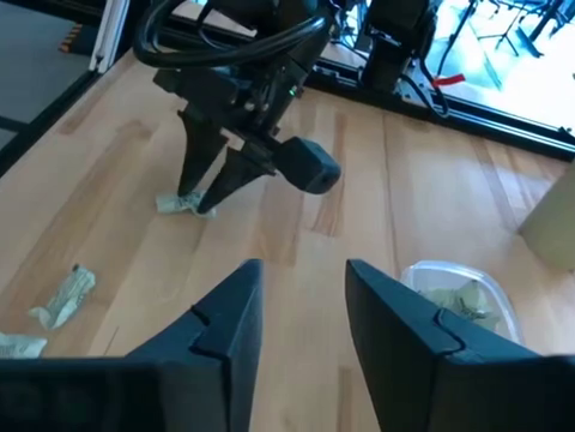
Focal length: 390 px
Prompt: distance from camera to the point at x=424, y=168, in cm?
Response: 50.9

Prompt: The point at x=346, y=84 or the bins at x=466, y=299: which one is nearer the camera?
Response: bins at x=466, y=299

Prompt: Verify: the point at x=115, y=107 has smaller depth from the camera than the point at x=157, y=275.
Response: no

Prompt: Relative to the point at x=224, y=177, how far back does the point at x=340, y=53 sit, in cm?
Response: 30.1

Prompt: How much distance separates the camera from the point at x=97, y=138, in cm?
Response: 39.6

